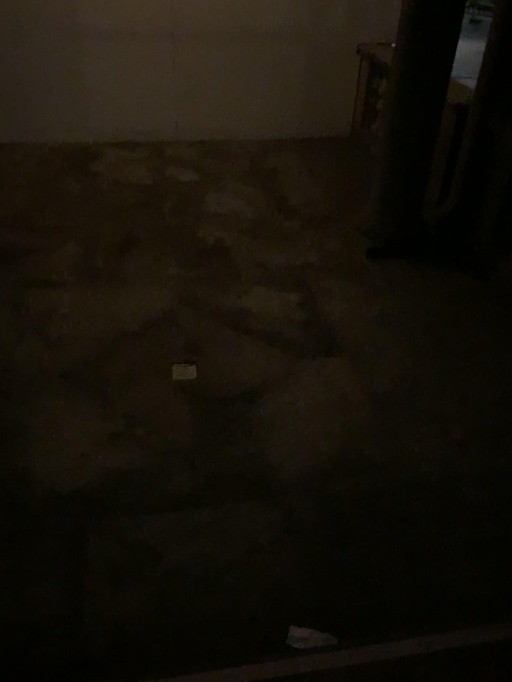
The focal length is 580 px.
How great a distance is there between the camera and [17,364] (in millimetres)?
3352

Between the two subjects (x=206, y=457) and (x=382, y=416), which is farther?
(x=382, y=416)

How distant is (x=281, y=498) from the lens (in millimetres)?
2663

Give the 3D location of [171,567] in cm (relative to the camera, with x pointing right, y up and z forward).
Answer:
(-34, -91, 235)

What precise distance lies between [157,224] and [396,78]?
2.22 m

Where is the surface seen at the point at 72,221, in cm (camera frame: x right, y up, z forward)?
(-157, 103, 495)

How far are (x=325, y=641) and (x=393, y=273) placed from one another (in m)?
2.97

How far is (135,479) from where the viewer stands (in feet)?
8.90

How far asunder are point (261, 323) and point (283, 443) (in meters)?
1.09

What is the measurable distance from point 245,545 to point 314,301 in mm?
2024

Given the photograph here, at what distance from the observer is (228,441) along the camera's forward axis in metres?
2.95

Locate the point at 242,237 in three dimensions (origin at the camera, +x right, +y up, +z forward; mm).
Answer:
(-112, 859, 4818)

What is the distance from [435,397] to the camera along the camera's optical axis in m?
3.28

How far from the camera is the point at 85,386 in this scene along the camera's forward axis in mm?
3231

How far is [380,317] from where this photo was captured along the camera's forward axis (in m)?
3.92

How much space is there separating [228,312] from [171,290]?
0.49 metres

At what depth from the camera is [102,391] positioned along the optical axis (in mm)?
3203

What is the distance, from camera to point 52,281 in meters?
4.12

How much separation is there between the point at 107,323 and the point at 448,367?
7.04 ft
